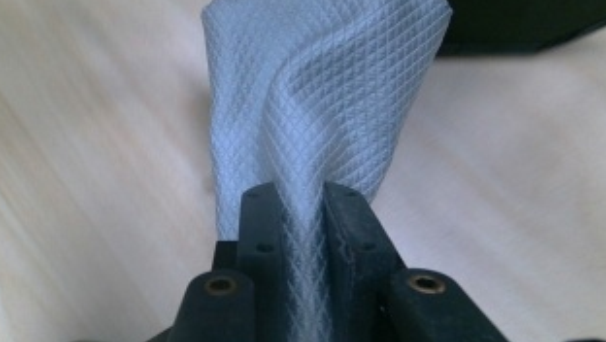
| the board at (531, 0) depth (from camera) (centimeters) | 15.1 |
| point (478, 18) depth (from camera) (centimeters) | 15.8 |
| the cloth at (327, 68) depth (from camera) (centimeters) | 9.7 |
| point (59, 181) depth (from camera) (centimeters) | 15.4 |
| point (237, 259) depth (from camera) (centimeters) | 7.4 |
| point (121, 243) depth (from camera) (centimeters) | 14.6 |
